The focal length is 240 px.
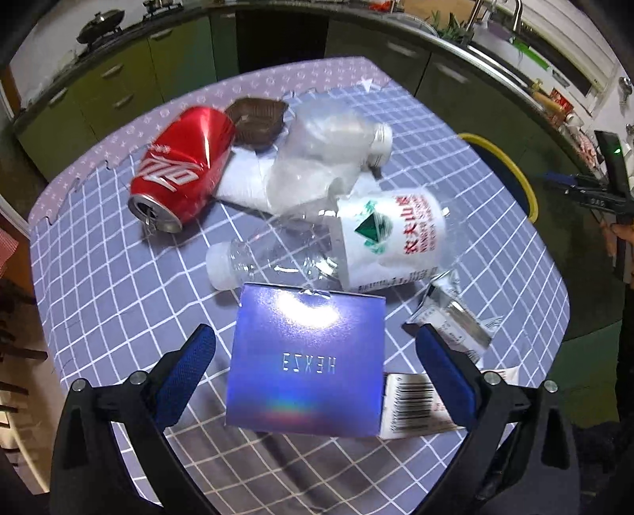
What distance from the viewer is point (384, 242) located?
13.6 cm

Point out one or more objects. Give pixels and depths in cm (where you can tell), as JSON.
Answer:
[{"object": "glossy purple box", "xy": [307, 361], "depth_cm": 10.8}, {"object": "brown ridged plastic tray", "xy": [258, 119], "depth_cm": 24.9}, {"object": "dented red aluminium can", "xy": [182, 174], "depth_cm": 15.3}, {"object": "barcoded carton", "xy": [412, 408], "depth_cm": 10.3}, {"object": "crumpled clear plastic bottle", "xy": [337, 242]}, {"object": "creased silver foil wrapper", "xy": [452, 321], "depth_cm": 14.4}]

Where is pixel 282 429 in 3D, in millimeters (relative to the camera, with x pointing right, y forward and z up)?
(-15, 94, -80)

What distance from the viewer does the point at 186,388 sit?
75mm

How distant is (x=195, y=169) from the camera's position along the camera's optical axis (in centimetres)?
16.1

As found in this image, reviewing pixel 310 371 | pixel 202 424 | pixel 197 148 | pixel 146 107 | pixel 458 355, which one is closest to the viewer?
pixel 458 355

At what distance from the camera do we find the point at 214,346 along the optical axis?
105 mm

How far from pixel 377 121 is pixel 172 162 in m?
0.25

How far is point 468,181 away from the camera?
25.3 cm

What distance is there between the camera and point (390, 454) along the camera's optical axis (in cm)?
13.0

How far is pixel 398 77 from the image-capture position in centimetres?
60.6

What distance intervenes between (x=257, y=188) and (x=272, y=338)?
0.428ft

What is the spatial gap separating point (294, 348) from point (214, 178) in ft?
0.49

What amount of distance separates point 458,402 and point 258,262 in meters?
0.16

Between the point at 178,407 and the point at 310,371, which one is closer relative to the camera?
the point at 178,407

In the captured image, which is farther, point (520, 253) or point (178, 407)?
point (520, 253)

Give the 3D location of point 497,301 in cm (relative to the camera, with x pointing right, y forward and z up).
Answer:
(18.1, 18.9, -4.1)

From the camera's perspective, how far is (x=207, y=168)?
0.17 metres
